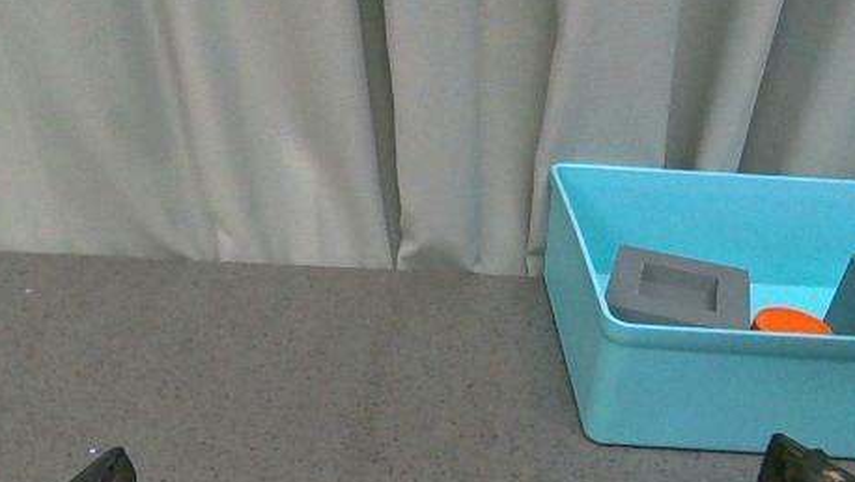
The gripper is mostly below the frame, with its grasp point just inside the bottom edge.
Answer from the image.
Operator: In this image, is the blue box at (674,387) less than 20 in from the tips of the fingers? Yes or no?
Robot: Yes
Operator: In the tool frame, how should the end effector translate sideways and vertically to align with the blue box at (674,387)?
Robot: Right by 7.0 in, down by 7.5 in
